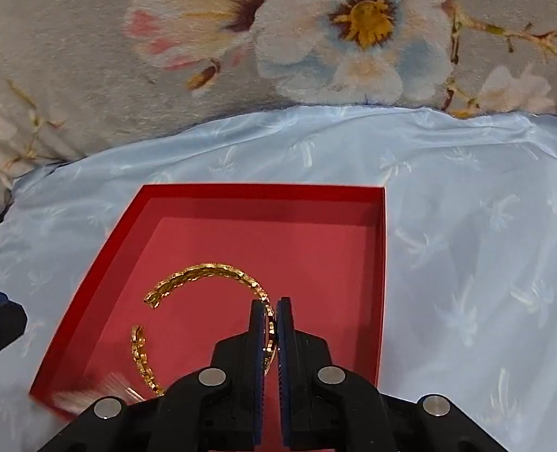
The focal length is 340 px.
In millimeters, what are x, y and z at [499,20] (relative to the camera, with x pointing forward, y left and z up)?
(253, -239, 221)

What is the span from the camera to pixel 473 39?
0.284m

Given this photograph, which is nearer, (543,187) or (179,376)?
(179,376)

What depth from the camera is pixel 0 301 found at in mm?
121

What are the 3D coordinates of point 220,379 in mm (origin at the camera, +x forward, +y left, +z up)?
(77, 14, -38)

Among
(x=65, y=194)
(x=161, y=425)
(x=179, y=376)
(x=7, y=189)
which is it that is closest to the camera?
(x=161, y=425)

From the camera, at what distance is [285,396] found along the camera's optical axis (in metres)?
0.078

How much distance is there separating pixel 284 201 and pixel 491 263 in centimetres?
19.3

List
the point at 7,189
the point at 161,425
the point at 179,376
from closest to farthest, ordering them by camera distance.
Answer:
the point at 161,425 → the point at 179,376 → the point at 7,189

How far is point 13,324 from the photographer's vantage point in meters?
0.112

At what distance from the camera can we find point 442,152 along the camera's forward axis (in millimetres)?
331

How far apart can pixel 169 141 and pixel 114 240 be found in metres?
0.178

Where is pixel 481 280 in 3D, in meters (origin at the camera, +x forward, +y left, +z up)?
(0.234, -0.164, -0.044)

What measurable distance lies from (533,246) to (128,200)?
0.444 meters

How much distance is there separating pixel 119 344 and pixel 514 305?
0.340 metres

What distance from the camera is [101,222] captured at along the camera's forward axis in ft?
1.232

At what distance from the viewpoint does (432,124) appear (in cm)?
36.6

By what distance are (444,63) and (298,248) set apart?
0.892ft

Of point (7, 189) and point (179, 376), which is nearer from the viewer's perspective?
point (179, 376)

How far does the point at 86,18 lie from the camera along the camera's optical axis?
0.954ft

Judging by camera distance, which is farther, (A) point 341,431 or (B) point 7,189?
(B) point 7,189

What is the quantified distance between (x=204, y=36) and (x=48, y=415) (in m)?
0.417

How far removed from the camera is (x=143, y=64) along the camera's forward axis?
35.5 cm
